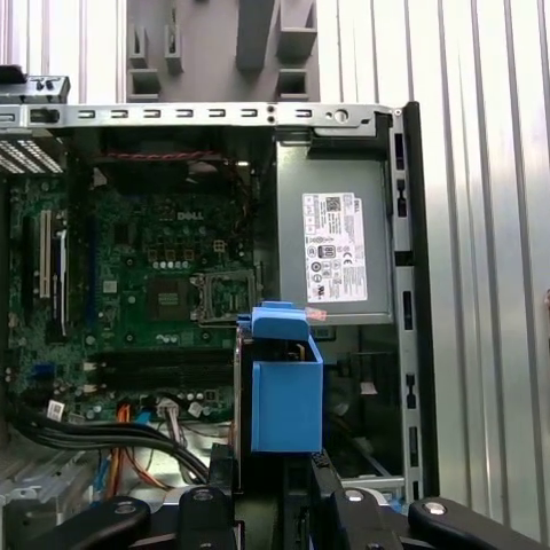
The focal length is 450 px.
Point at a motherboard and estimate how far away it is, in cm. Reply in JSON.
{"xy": [143, 276], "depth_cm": 45.2}
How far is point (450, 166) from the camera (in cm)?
49.4
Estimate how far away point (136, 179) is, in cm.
36.5
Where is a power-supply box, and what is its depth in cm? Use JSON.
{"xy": [331, 241], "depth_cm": 32.1}
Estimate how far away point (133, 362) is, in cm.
44.1
